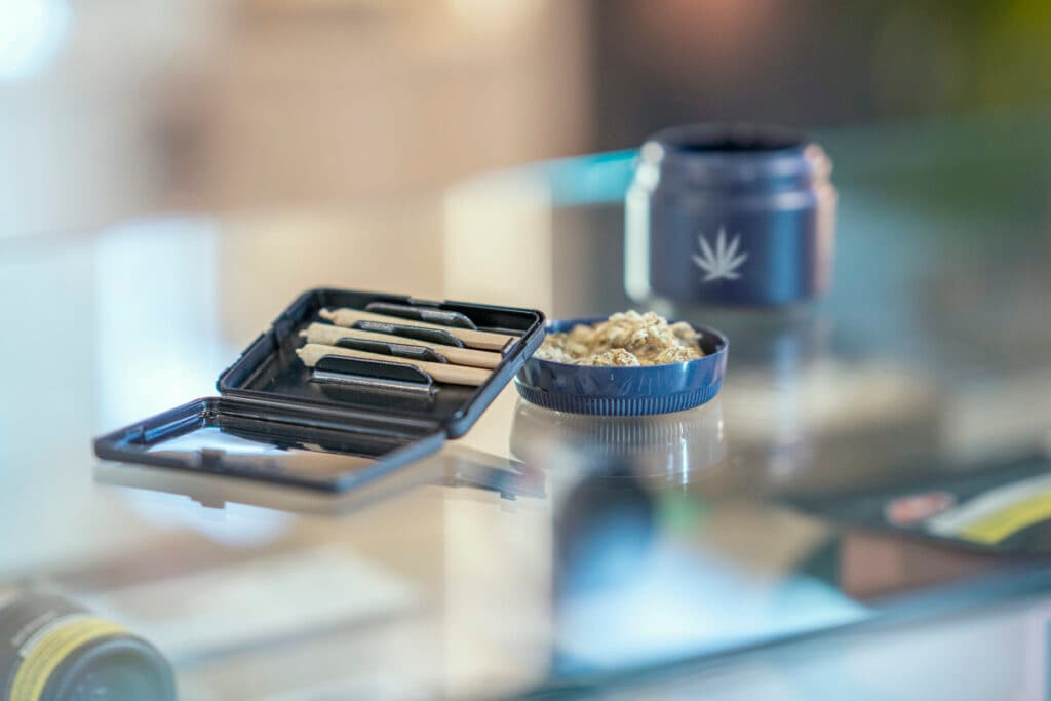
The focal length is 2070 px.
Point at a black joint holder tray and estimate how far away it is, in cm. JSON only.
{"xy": [324, 402], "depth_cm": 51.2}
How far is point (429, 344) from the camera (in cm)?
53.7
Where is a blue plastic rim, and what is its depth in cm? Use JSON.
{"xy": [624, 381], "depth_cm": 53.5}
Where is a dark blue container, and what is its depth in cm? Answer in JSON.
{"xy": [730, 218], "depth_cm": 63.3}
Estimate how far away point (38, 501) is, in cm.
50.6
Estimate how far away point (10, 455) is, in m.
0.544
